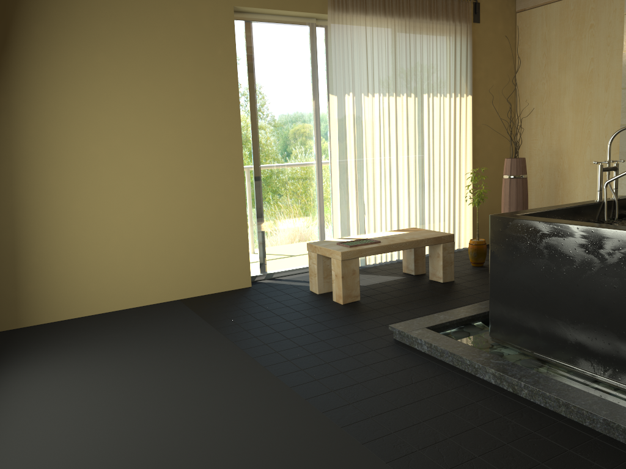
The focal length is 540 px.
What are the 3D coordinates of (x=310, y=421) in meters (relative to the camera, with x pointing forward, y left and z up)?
(2.34, 0.01, -0.84)

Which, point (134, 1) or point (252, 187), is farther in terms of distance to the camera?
point (252, 187)

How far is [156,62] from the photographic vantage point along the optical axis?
13.4ft

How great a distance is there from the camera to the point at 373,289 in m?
4.41

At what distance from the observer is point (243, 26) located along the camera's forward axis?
4570 millimetres

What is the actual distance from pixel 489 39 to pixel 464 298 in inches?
123

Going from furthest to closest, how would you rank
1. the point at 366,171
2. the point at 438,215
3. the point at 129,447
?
1. the point at 438,215
2. the point at 366,171
3. the point at 129,447

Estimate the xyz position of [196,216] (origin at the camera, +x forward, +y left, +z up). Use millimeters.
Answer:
(4369, 939, 79)

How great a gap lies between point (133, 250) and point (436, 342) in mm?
2411

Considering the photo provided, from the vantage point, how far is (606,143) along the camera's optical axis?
5.18 m

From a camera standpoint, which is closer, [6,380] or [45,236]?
[6,380]

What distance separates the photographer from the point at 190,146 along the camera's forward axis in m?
4.28

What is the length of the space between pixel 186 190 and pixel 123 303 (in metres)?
1.00

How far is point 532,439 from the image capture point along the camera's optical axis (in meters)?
2.12

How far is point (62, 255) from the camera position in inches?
154

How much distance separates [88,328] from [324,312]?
1635mm

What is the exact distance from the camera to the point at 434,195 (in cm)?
553

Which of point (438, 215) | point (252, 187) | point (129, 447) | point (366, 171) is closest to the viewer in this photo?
point (129, 447)

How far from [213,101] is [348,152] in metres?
1.33

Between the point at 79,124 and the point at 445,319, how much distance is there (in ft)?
9.38

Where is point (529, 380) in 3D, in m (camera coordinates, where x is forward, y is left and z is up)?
(2.44, -0.97, -0.70)

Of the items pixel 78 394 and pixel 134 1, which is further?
pixel 134 1

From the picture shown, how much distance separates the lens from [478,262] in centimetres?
499
